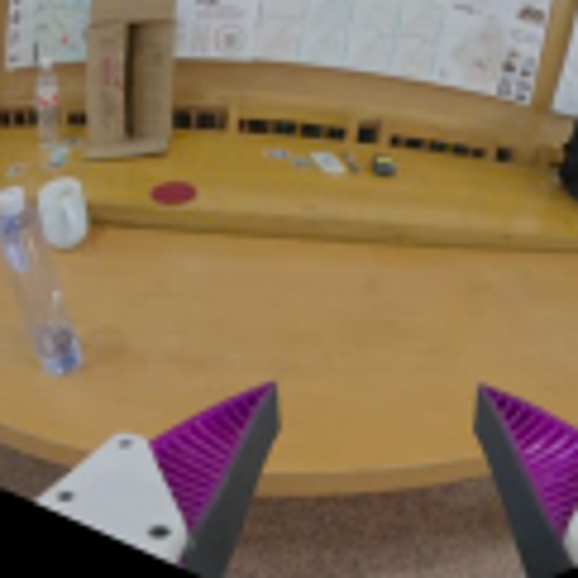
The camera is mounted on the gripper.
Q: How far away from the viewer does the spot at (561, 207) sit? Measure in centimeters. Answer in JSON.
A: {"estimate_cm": 89.2}
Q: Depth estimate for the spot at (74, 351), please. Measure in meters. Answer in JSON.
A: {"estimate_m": 0.473}
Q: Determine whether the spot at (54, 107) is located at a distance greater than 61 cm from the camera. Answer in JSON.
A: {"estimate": true}
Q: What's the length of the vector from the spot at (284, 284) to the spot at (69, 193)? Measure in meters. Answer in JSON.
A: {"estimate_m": 0.417}
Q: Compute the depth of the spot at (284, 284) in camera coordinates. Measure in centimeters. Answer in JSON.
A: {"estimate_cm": 65.9}
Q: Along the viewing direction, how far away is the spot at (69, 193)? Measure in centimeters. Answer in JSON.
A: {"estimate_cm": 65.3}
